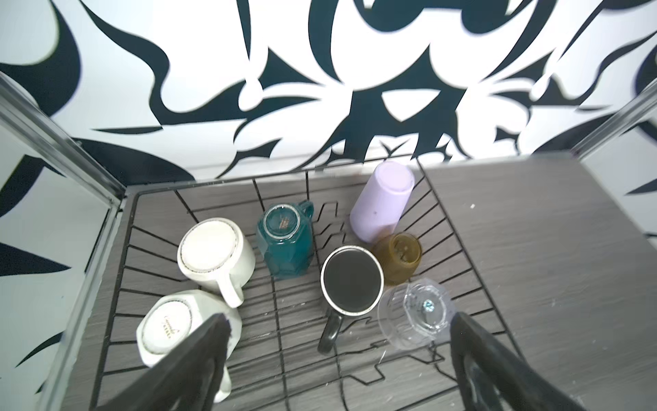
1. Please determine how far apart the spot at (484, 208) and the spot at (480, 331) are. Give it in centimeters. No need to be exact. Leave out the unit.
53
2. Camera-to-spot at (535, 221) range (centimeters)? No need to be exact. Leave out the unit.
52
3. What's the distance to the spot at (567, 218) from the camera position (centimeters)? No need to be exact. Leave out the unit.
53
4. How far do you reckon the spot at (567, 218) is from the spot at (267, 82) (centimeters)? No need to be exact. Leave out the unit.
71
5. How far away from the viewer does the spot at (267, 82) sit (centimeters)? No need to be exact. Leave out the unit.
37
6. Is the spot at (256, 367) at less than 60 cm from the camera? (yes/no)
yes
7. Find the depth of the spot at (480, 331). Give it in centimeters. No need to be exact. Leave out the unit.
8
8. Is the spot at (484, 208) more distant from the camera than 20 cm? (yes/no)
yes
